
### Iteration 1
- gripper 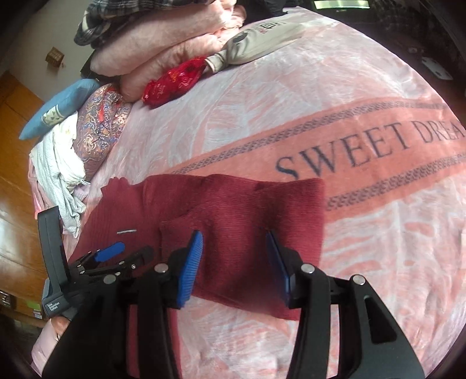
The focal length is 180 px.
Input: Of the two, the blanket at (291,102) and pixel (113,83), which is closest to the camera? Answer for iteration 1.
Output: blanket at (291,102)
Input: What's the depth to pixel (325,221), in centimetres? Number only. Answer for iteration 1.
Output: 16.6

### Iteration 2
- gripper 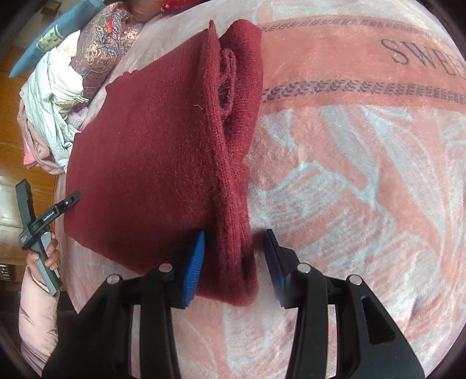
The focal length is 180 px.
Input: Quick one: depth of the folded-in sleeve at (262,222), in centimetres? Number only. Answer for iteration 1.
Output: 18.3
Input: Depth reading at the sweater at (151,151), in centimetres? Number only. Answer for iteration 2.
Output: 13.8
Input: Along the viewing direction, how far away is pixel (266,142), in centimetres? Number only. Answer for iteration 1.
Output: 23.8
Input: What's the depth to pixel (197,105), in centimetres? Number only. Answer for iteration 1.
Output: 36.7
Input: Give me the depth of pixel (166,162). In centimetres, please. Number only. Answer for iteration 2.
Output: 12.9
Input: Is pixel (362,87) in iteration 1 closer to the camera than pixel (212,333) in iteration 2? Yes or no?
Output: No
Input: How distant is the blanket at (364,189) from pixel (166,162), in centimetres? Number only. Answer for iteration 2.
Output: 14.0
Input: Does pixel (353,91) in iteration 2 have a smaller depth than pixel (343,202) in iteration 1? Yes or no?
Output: Yes
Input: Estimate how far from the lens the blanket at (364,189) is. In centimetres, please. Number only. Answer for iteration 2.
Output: 9.1
